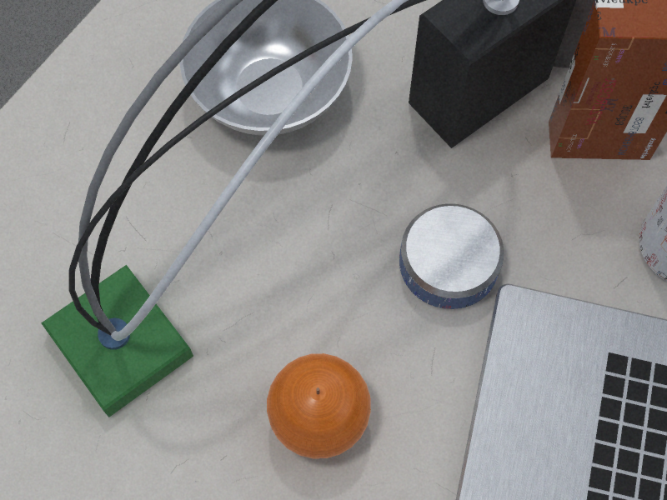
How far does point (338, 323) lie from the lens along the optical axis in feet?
2.79

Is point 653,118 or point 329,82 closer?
point 653,118

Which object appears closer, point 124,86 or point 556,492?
point 556,492

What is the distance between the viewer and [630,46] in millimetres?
753

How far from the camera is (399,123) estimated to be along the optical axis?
36.52 inches

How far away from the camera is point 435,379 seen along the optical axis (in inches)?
32.79

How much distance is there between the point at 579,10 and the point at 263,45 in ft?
0.94

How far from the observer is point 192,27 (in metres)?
0.91

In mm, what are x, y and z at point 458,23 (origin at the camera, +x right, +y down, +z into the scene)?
(98, -179, 807)

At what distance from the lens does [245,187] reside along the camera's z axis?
902 millimetres

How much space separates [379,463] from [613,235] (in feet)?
0.93

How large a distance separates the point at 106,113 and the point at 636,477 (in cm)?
55.3

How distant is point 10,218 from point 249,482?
31.4cm

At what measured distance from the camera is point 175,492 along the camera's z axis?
2.616 ft

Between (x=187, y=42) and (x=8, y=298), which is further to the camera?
(x=8, y=298)

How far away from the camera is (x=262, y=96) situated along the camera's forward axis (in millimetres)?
934

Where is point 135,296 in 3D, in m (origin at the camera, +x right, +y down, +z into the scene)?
(-0.162, 0.038, 0.835)
